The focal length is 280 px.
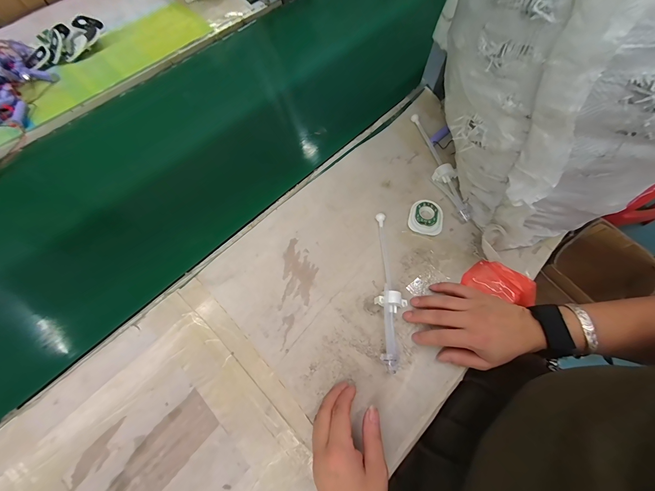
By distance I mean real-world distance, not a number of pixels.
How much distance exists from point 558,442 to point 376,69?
3.241 ft

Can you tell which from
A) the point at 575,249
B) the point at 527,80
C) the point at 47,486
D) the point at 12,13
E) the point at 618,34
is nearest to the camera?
the point at 618,34

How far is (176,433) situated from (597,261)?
1327 millimetres

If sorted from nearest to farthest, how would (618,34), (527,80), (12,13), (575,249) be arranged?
(618,34) → (527,80) → (12,13) → (575,249)

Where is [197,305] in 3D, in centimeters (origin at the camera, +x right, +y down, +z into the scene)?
(-17.3, 8.0, 37.1)

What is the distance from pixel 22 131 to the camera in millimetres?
482

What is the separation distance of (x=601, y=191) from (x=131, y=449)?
57.8cm

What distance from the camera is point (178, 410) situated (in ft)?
1.08

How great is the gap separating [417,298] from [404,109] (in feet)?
1.12

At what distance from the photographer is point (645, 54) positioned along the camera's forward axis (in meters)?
0.20

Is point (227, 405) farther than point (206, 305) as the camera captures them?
No

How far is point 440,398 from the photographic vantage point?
0.33m

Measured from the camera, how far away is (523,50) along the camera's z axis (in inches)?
9.51

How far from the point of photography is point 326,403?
300 millimetres

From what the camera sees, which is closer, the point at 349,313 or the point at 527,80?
the point at 527,80

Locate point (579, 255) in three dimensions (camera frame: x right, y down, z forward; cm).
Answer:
(92.7, 3.7, 102.7)

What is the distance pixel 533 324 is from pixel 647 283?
983mm

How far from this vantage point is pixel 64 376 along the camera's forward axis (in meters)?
0.33

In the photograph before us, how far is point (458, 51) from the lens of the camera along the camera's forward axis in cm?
30.4

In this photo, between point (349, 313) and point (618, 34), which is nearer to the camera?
point (618, 34)

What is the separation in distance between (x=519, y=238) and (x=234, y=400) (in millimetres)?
398

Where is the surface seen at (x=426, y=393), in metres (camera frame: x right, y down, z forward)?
(0.117, 0.174, 0.328)

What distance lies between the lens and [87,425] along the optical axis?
1.057 ft
